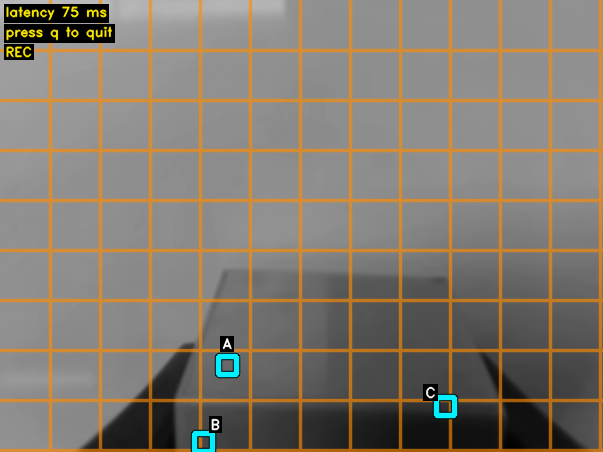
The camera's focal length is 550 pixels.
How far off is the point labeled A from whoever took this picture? Approximately 8.0 cm.
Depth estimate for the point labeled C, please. Approximately 7.6 cm.
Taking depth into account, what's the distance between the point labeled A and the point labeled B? Approximately 1.0 cm.
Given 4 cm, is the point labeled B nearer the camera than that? No.
